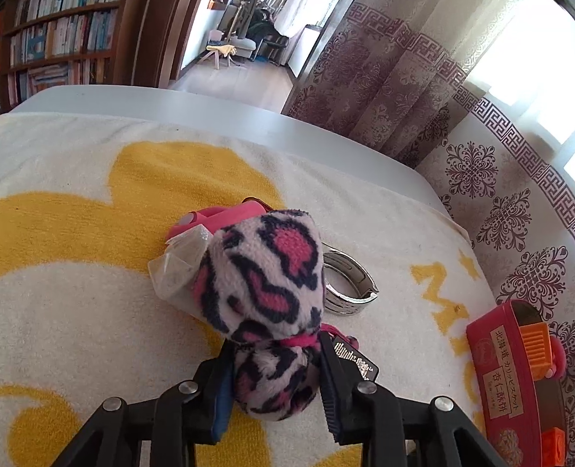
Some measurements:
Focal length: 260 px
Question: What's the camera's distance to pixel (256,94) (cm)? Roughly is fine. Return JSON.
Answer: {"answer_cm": 238}

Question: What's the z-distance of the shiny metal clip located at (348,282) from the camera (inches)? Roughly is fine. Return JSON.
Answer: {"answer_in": 7}

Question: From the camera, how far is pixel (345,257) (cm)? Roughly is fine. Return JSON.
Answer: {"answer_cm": 18}

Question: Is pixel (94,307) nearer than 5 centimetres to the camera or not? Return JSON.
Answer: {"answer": false}

